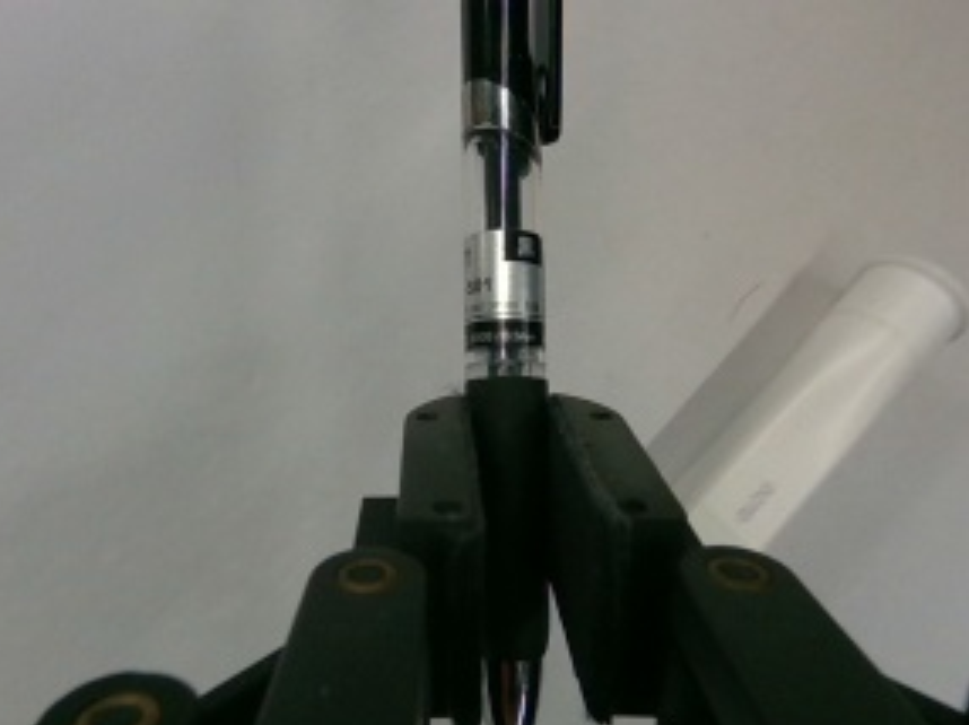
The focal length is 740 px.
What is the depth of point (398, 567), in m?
0.068
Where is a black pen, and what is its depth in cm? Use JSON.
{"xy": [503, 293], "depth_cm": 8.8}
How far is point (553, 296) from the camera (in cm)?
17.7
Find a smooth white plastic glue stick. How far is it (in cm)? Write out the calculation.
Location: (892, 320)
Edge pixels: (783, 368), (858, 437)
Span in pixels = sqrt((858 - 783)^2 + (437 - 368)^2) = 102 px
Physical span ≈ 2.1 cm
Distance = focal length * physical span / span in pixels = 740 * 2.1 / 102 = 15.2 cm
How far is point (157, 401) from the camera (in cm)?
16.0
